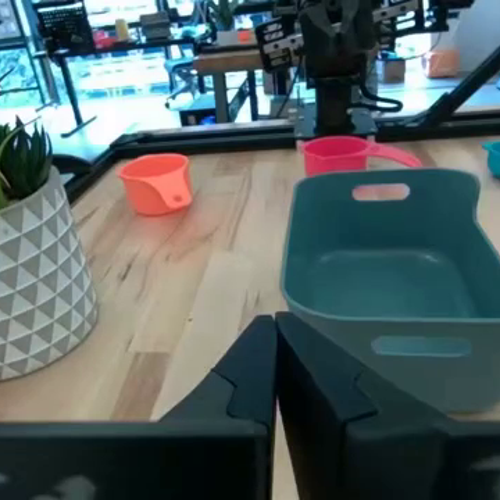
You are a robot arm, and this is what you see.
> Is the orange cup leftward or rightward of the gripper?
Left.
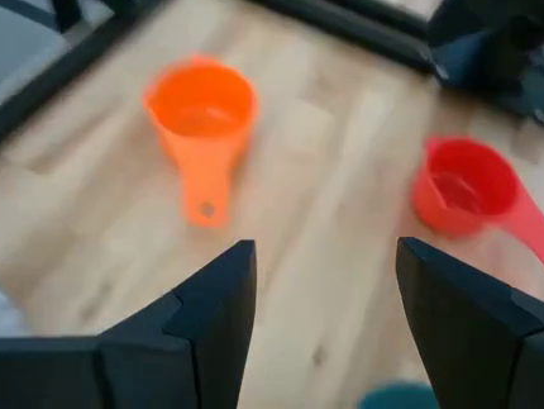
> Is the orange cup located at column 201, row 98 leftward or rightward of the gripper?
Left.
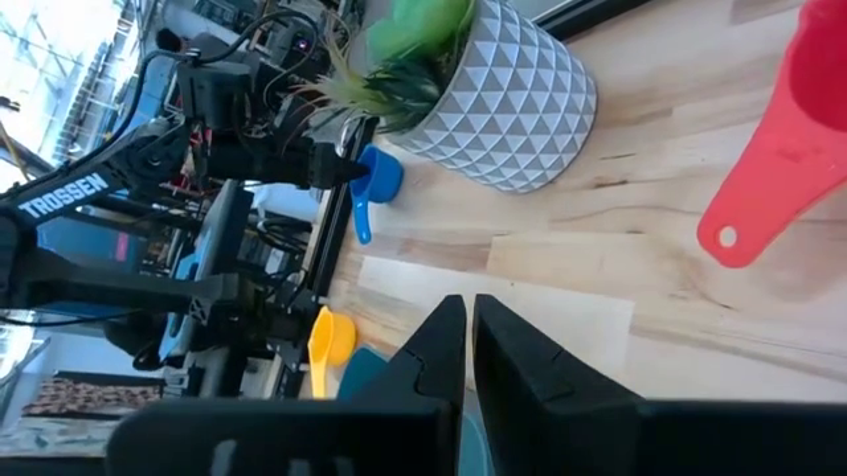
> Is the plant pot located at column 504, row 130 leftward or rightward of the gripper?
Right.
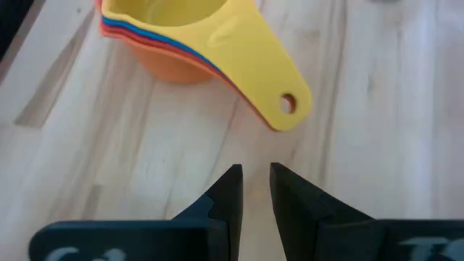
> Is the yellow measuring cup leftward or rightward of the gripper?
Left.
